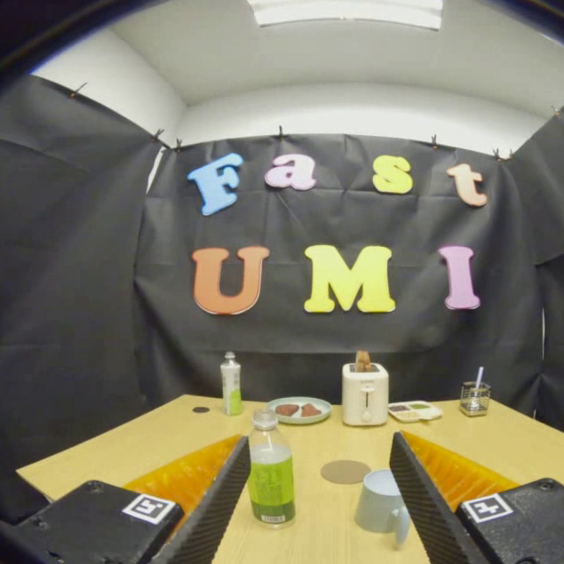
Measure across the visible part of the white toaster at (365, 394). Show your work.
Actual size ≈ 12.3 cm
Endpoints: (342, 394), (387, 394)
Size in the image = 387 − 342 = 45 px
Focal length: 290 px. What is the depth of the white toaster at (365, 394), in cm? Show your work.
Depth = focal length × actual size / size in the image = 290 × 12.3 / 45 = 79.3 cm
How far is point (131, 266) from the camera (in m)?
0.95
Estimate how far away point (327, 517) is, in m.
0.32
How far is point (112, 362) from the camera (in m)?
0.83
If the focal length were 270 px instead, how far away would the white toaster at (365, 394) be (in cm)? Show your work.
Depth = focal length × actual size / size in the image = 270 × 12.3 / 45 = 73.8 cm
